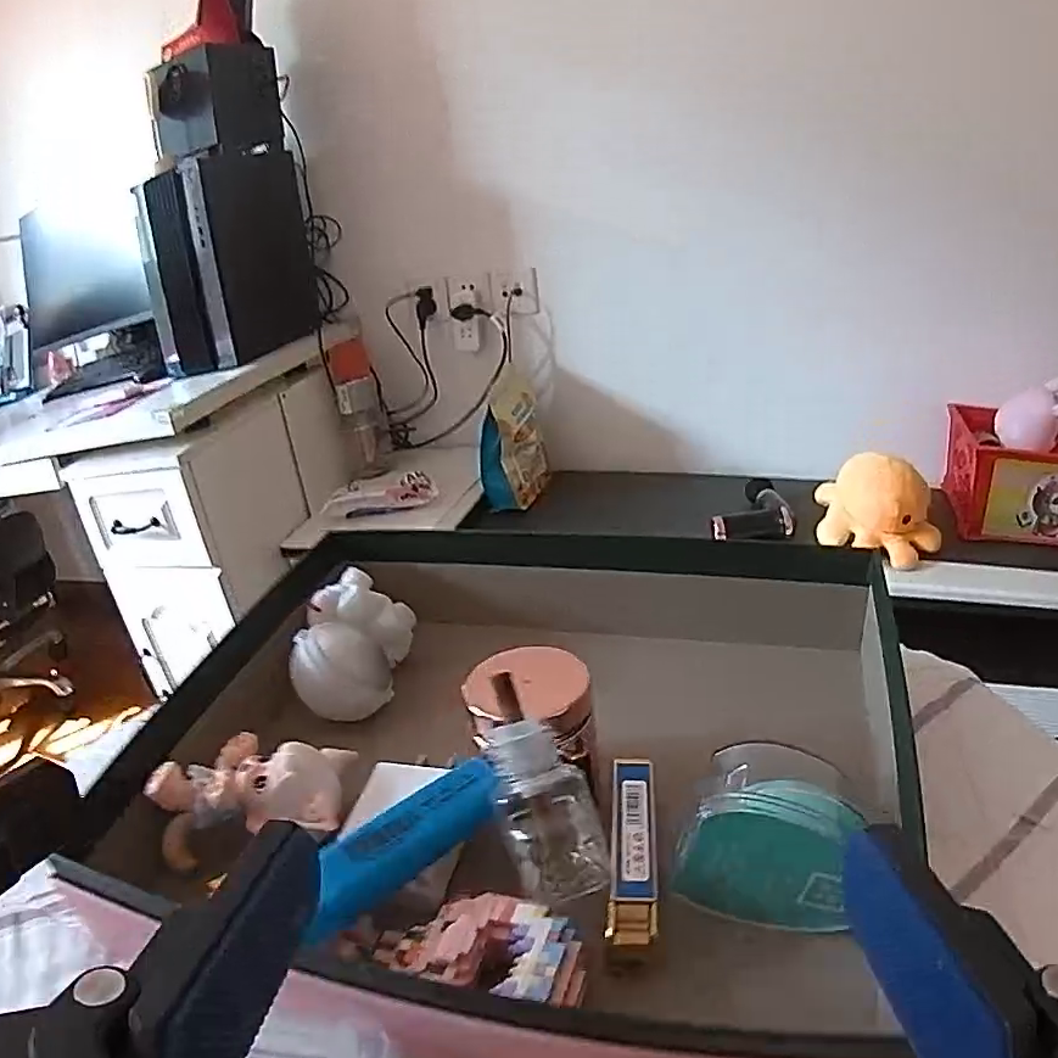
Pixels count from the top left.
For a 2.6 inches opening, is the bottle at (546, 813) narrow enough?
yes
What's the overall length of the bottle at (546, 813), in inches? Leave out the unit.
2.3
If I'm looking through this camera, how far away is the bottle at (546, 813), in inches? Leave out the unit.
9.1
